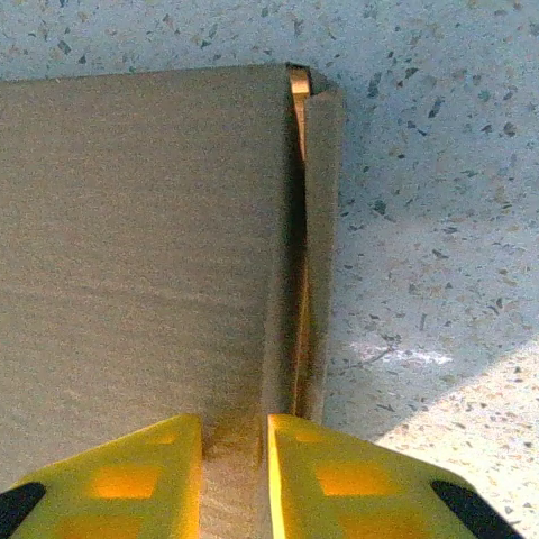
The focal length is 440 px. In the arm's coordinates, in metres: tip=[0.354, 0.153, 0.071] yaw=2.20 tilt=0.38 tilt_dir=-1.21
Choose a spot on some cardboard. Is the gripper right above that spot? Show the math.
Cardboard: at (87, 247)
Spot straight below the gripper: (233, 437)
Offset right in the image ≈ -0.042 m
Offset up in the image ≈ 0.034 m
Image right, in the arm's axes = (cos(yaw), sin(yaw)) = (cos(2.20), sin(2.20)) = (-0.589, 0.808)
Image up, in the arm's axes = (-sin(yaw), cos(yaw)) = (-0.808, -0.589)
Move = offset right × image right + offset up × image up = -0.042 × (-0.589, 0.808) + 0.034 × (-0.808, -0.589) = (-0.003, -0.054) m
Target = tip + move = (0.354, 0.153) + (-0.003, -0.054) = (0.351, 0.099) m
Distance to move = √((-0.003)² + (-0.054)²) = 0.054 m
Lined up (within 0.02 m)? 0.054 ≥ 0.02, so no
